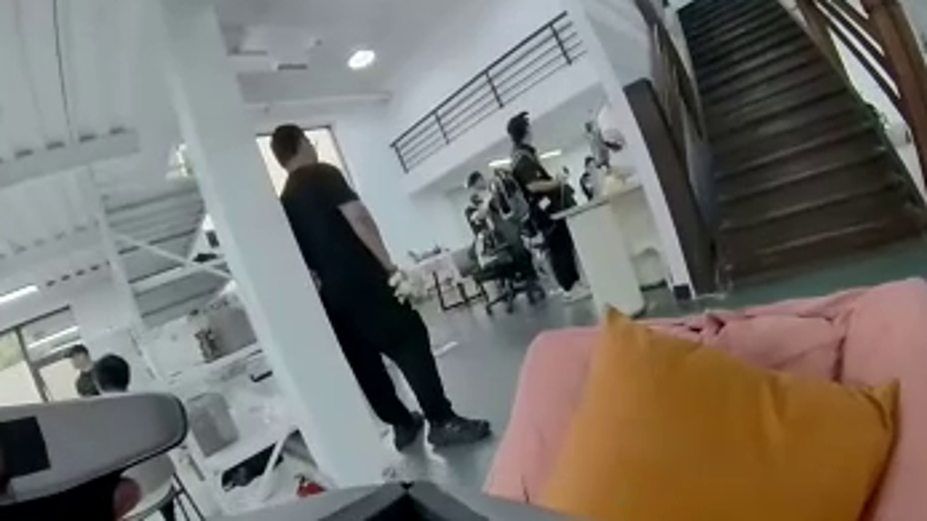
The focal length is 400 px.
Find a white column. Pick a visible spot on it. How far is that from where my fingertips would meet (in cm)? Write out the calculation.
Where the fingertips would meet: pixel (385, 477), depth ≈ 10.7 cm
White column: pixel (257, 241), depth ≈ 155.6 cm
Ahead = object depth - fingertip depth = 155.6 - 10.7 = 144.9 cm
Right of the fingertips ≈ -60.4 cm
Down from the fingertips ≈ -23.9 cm
Straight-line distance = √(ahead² + right² + down²) = √(144.9² + (-60.4)² + (-23.9)²) = 158.8 cm
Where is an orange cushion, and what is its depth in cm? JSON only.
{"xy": [703, 450], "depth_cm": 35.3}
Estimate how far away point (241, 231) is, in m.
1.528
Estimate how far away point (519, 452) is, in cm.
62.9
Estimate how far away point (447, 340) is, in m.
3.735
